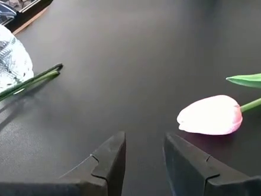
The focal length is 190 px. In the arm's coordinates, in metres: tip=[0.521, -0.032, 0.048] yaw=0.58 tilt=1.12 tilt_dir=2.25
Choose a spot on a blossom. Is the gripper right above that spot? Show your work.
Blossom: at (210, 114)
Where the gripper would land: (157, 180)
Error right in the picture ≈ 0.047 m
Error up in the picture ≈ 0.035 m
Picture right, in the arm's axes = (cos(yaw), sin(yaw)) = (cos(0.58), sin(0.58)) = (0.836, 0.548)
Picture up, in the arm's axes = (-sin(yaw), cos(yaw)) = (-0.548, 0.836)
Move = error right × picture right + error up × picture up = 0.047 × (0.836, 0.548) + 0.035 × (-0.548, 0.836) = (0.020, 0.055) m
Target = tip + move = (0.521, -0.032) + (0.020, 0.055) = (0.541, 0.023) m
Length of the move = √(0.020² + 0.055²) = 0.059 m
Lined up (within 0.02 m)? 0.059 ≥ 0.02, so no
